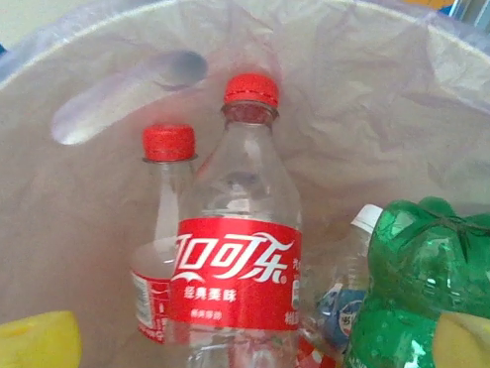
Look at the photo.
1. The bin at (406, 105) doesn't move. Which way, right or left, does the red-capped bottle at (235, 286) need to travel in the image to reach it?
right
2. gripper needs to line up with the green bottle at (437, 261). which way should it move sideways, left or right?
right
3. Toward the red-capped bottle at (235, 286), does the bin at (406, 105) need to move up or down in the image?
down
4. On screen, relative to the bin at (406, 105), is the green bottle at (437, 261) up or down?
down
